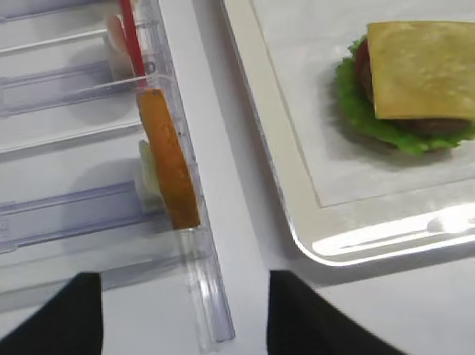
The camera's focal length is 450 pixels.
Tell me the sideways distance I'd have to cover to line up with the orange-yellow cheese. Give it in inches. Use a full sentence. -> The arm's lateral step to align the jaws with the orange-yellow cheese is 7.1 inches right.
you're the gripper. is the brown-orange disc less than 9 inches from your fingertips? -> yes
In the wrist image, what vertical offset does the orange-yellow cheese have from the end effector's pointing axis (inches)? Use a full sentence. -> To bring the jaws onto the orange-yellow cheese vertically in the wrist view, the gripper should travel 1.8 inches up.
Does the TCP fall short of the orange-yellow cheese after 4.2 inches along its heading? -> yes
